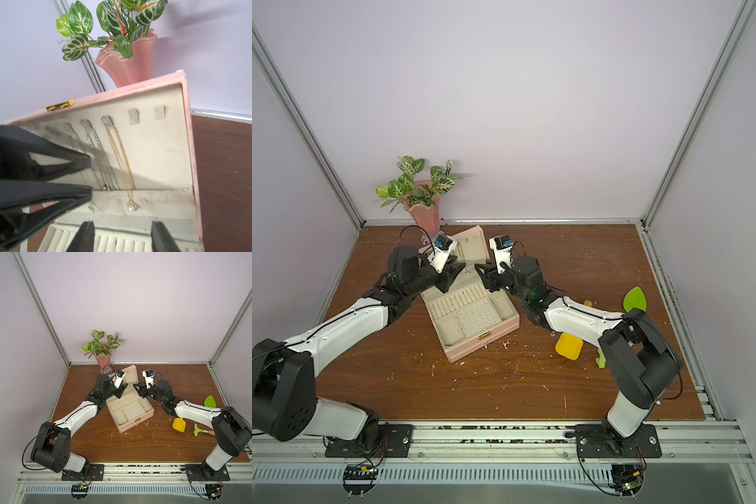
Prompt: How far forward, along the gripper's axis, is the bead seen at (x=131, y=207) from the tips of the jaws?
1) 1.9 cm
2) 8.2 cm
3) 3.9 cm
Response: 2) 8.2 cm

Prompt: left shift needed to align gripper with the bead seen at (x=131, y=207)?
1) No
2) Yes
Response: 1) No

